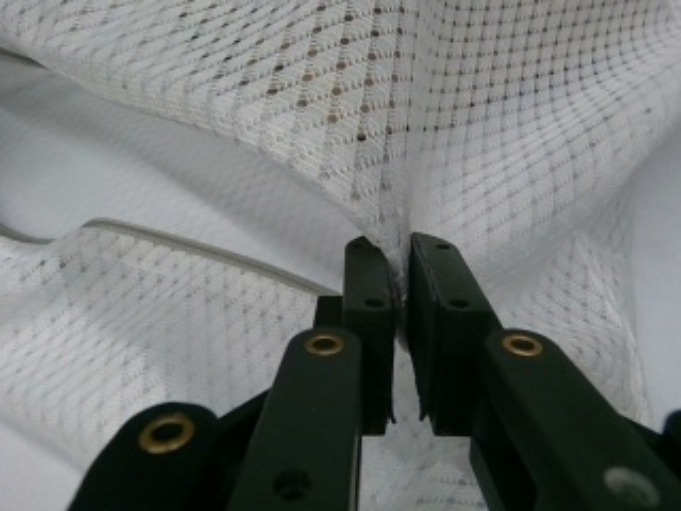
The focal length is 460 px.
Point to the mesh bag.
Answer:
(407, 139)

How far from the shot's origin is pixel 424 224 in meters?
0.162

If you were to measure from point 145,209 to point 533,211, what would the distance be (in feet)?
0.559

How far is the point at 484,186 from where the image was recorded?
0.538 ft

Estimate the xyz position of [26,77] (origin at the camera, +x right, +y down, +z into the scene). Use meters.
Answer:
(-0.183, -0.104, 0.275)

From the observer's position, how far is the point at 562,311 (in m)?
0.169

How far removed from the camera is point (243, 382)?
17.0 centimetres

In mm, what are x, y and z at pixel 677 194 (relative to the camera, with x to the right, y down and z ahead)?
(148, -27, 197)

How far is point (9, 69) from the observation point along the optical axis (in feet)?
0.905

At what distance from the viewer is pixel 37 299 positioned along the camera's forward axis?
0.633ft

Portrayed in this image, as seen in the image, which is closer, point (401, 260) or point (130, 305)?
point (401, 260)

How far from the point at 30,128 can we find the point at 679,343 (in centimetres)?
32.5

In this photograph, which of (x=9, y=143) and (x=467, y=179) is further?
(x=9, y=143)

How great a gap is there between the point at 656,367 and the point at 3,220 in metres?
0.289

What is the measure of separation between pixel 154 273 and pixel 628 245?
0.194m

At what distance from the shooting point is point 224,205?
8.45 inches

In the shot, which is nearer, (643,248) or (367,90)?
(367,90)

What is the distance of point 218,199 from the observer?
0.712ft
